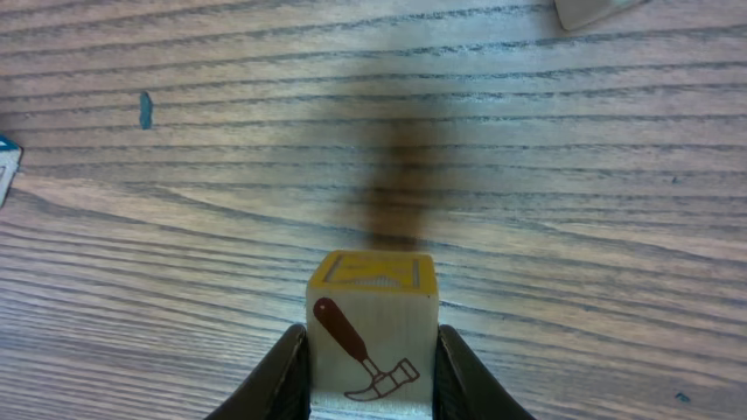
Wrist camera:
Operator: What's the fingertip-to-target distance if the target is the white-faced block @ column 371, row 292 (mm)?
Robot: About 19 millimetres from the white-faced block @ column 371, row 292.
